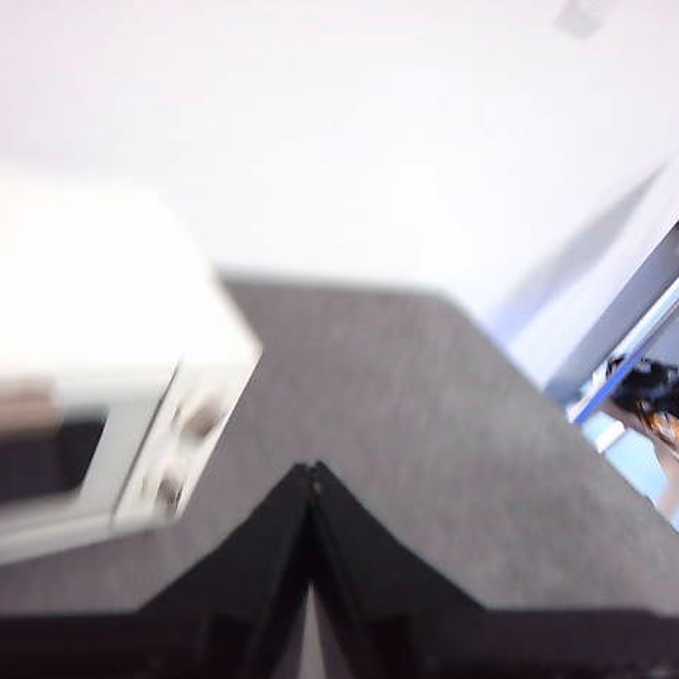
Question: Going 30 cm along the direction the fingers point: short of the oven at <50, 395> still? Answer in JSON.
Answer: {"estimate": false}

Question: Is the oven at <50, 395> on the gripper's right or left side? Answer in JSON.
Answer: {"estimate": "left"}

